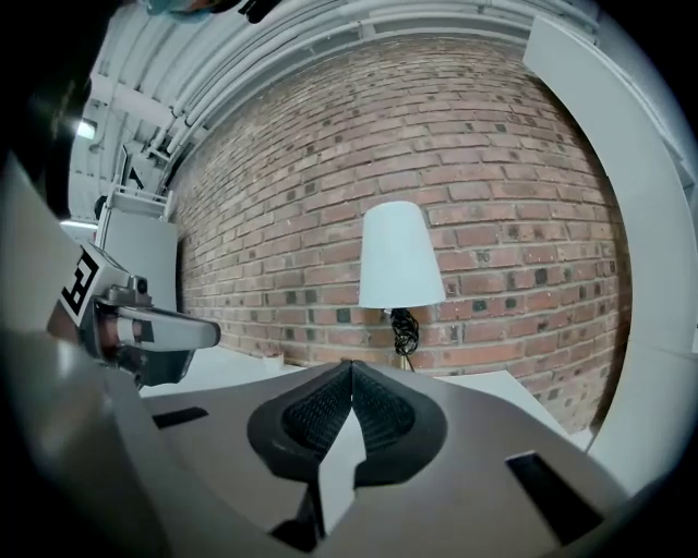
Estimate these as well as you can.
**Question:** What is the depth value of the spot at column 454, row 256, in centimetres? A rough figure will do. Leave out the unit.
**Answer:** 36

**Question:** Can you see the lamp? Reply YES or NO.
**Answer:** YES

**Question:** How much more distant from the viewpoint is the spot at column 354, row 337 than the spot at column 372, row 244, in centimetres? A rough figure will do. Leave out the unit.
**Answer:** 17

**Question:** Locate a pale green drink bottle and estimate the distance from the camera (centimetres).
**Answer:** No pale green drink bottle visible

